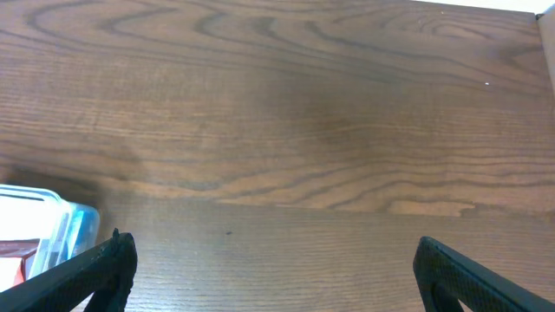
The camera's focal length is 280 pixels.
Query: Please report the distance between the lens and point (x=326, y=77). Give it in m.
Result: 0.413 m
Query: Find the distance between point (x=212, y=217) and the camera. Give it in m.
Result: 0.349 m
Query: What's the z-distance of point (x=304, y=38) from the camera in m?
Result: 0.428 m
Query: I'd like the distance from the camera to point (x=541, y=246). Give it in m.
Result: 0.367 m
Query: Tell me the distance from the viewpoint to point (x=373, y=249). Give it in m.
Result: 0.352 m
Query: What is the direct line distance between point (x=304, y=38) and point (x=326, y=77) in m?
Result: 0.072 m
Query: Depth difference? point (x=66, y=127) vs. point (x=105, y=282). Give it in m.
Result: 0.288 m
